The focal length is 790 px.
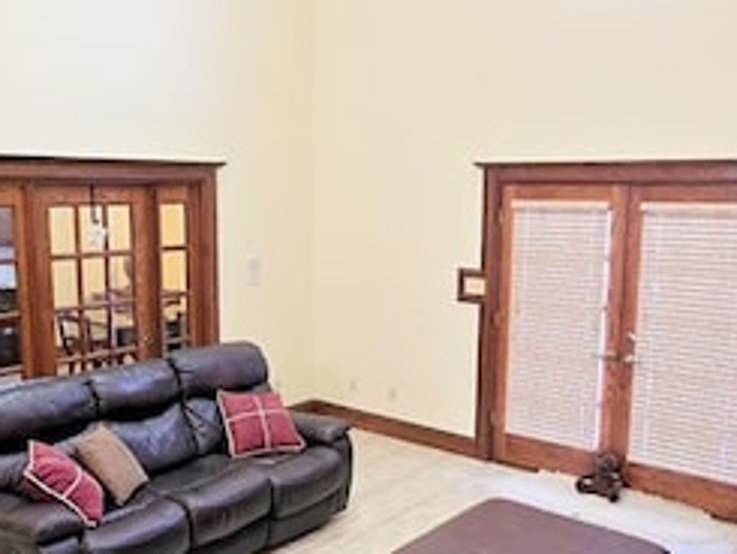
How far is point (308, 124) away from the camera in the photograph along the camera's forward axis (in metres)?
6.03

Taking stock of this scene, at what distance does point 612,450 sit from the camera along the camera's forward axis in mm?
4898

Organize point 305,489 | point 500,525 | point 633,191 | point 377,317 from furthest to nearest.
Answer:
point 377,317, point 633,191, point 305,489, point 500,525

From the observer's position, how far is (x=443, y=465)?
5314 millimetres

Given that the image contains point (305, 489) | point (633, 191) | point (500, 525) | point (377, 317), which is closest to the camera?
point (500, 525)

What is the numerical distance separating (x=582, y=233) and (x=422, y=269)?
3.85ft

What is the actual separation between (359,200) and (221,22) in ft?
5.16

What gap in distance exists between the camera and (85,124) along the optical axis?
4.51 meters

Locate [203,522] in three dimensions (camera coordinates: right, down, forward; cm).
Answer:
(-75, 111, 348)

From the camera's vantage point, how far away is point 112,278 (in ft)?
16.1

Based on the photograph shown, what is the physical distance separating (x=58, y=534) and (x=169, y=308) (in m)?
2.46

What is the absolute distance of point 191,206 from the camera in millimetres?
5297

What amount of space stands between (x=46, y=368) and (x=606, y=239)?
3387 mm

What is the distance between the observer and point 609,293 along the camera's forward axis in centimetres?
482

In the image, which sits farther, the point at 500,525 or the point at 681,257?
the point at 681,257

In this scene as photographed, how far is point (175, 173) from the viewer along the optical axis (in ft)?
16.8

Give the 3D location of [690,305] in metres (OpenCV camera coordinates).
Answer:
(1.79, 0.17, 4.55)

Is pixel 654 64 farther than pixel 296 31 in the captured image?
No

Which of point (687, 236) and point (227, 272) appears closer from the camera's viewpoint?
point (687, 236)

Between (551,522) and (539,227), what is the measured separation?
2251 mm

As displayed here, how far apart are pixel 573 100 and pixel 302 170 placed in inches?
82.5

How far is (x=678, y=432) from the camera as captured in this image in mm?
4656

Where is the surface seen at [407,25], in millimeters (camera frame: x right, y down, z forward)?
(250, -1724, 5500)
